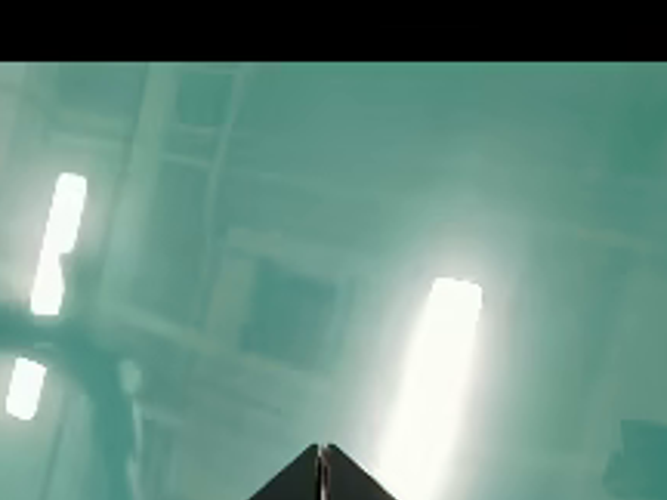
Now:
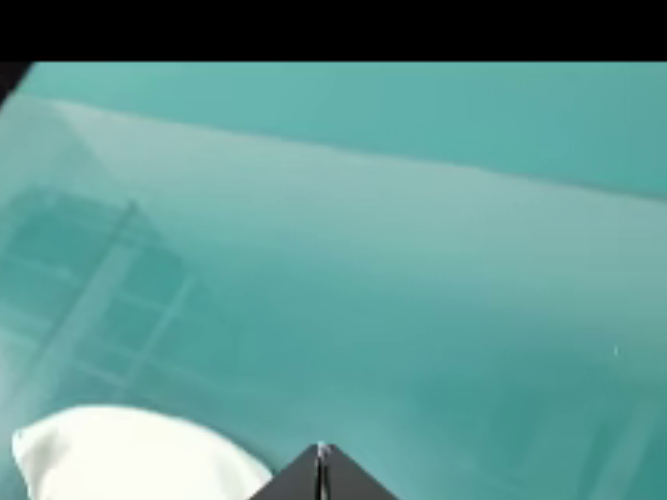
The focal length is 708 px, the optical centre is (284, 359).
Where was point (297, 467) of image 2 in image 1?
on the gripper
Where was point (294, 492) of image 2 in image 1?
on the gripper
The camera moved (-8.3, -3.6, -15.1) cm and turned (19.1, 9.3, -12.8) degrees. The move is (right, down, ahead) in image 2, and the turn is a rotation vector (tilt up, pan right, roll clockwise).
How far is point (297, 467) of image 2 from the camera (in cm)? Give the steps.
Same point in image 1: it moves with the camera, so can't triangulate
Estimated depth ≈ 15.2 cm
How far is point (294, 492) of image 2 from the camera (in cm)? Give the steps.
Same point in image 1: it moves with the camera, so can't triangulate
Estimated depth ≈ 13.8 cm
